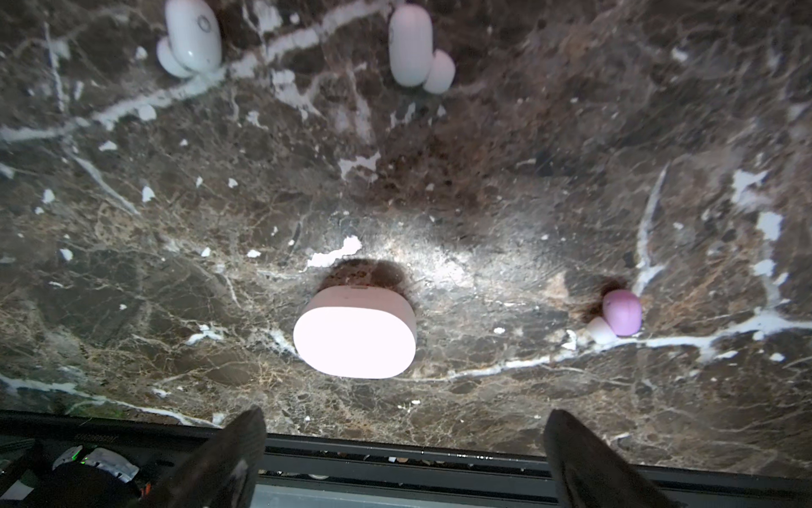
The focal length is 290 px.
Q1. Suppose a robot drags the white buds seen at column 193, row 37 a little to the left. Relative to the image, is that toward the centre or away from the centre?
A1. Away from the centre

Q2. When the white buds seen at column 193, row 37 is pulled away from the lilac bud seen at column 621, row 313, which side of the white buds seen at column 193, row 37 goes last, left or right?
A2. Right

